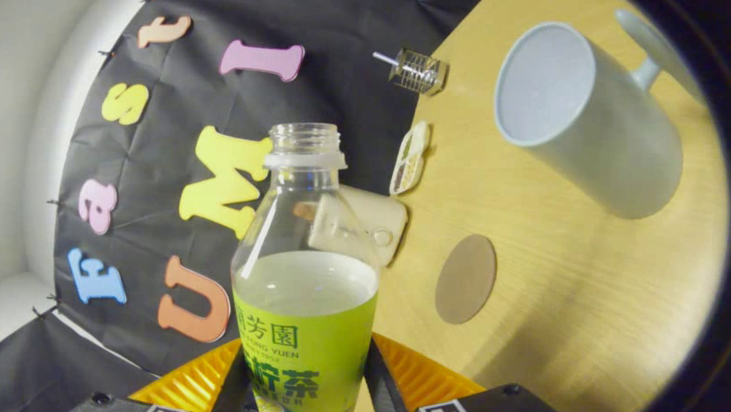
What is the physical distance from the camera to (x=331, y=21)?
0.754 metres

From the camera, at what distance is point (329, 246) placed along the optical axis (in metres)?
0.098

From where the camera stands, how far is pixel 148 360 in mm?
681

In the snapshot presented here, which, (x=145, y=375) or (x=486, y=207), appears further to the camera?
(x=145, y=375)

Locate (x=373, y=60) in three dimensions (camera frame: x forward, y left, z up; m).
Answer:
(0.775, -0.049, 0.510)

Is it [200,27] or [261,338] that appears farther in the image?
[200,27]

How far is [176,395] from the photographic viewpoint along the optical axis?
0.204 ft

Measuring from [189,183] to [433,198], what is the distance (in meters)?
0.744

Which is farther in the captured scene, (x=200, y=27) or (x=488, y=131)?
(x=200, y=27)

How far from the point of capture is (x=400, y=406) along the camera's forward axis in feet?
0.242

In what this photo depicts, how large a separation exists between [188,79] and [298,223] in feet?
3.280

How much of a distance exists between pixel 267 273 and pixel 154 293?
102.5 cm

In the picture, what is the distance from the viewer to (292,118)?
2.566 feet

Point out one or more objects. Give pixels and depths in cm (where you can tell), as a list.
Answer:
- round brown coaster [467, 279]: 29.6 cm
- uncapped clear bottle [305, 297]
- small clear glass jar [414, 70]
- grey mug [589, 119]
- wooden table [576, 314]
- small printed packet [409, 157]

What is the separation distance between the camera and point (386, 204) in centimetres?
51.0

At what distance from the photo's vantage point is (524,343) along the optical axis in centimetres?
16.6

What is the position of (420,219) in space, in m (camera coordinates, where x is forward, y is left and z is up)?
(0.497, -0.097, -0.026)

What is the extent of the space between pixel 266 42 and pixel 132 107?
1.867 ft
